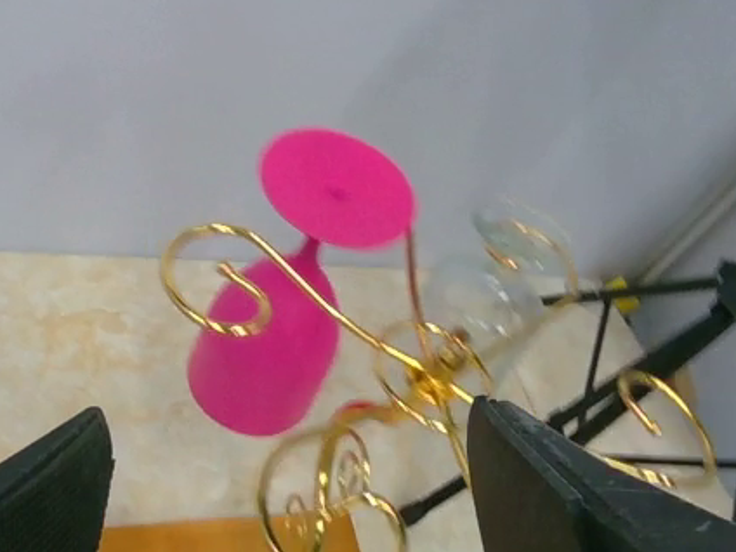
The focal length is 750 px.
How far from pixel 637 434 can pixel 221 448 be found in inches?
18.81

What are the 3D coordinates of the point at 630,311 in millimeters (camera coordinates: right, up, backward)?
(341, -48, -1017)

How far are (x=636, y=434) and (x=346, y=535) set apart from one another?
15.81 inches

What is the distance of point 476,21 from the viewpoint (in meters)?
0.653

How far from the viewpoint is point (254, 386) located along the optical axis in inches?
15.99

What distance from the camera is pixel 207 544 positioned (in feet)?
1.773

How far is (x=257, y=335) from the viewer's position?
0.390 m

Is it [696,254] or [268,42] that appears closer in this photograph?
[268,42]

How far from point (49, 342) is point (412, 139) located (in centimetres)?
38.2

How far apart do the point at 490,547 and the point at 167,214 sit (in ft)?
2.012

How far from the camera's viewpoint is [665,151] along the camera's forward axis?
0.866 m

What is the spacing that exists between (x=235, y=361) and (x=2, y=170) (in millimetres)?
336

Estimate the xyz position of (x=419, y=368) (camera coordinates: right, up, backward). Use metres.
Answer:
(0.021, -0.040, -0.326)

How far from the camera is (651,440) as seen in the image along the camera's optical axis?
85.1 centimetres

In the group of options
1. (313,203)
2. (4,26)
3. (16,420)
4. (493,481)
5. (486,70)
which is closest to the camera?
(493,481)

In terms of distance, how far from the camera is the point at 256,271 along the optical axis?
1.306 feet

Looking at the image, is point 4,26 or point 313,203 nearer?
point 313,203

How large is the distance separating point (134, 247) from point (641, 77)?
20.45 inches

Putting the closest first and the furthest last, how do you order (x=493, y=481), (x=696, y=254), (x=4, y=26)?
1. (x=493, y=481)
2. (x=4, y=26)
3. (x=696, y=254)

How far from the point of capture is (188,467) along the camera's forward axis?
598mm

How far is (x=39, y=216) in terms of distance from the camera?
0.651 metres

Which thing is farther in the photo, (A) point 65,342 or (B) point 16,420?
(A) point 65,342

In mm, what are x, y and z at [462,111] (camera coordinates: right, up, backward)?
(86, 152, -723)
